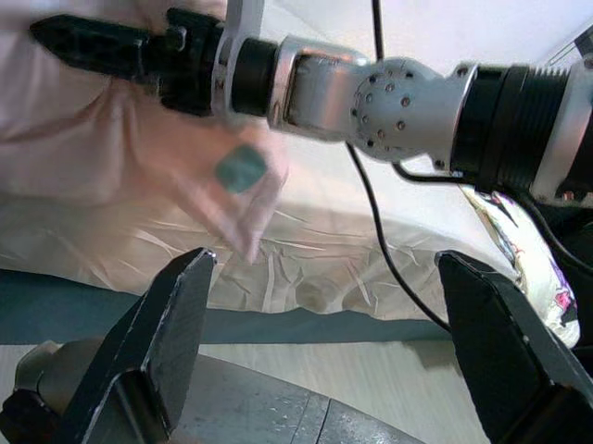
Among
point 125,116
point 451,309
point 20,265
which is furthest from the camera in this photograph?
point 20,265

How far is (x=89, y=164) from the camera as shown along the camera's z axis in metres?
0.29

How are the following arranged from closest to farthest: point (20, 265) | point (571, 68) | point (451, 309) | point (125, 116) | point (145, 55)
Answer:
1. point (451, 309)
2. point (571, 68)
3. point (145, 55)
4. point (125, 116)
5. point (20, 265)

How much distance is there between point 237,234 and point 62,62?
0.19 m

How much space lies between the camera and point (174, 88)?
234 millimetres

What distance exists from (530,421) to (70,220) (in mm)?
371

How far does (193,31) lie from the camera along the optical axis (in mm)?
216

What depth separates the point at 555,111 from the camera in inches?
6.70

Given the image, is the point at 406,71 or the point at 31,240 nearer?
the point at 406,71

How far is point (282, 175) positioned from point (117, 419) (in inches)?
10.53

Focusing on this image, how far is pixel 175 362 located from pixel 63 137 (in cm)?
25.8

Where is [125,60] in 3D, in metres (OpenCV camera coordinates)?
(-0.101, -0.093, 0.218)

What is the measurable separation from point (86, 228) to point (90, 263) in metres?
0.06

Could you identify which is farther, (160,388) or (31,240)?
(31,240)

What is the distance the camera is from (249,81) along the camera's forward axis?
22.7 centimetres

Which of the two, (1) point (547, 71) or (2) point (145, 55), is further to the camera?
(2) point (145, 55)

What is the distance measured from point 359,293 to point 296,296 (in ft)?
0.43

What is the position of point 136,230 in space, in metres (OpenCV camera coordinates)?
(-0.157, 0.010, 0.364)

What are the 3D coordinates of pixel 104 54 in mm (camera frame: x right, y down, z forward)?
(-113, -97, 218)

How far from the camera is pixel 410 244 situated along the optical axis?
0.67 meters

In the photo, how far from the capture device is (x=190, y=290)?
0.09 m

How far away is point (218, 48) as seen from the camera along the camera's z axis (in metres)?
0.22

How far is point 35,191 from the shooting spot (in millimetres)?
285
